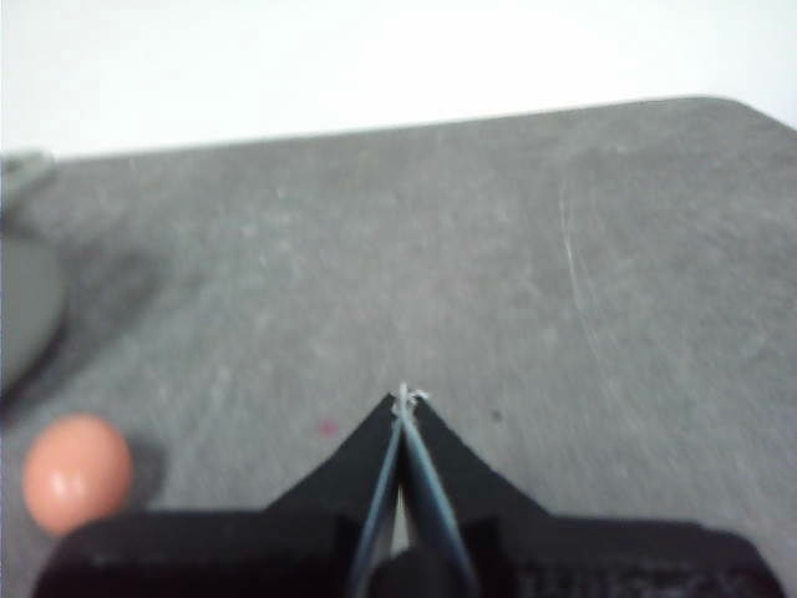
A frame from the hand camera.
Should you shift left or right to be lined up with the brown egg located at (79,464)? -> left
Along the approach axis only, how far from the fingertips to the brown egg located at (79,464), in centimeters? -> 9.0 centimeters
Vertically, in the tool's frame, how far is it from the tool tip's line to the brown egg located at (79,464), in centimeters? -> 8.6 centimeters down
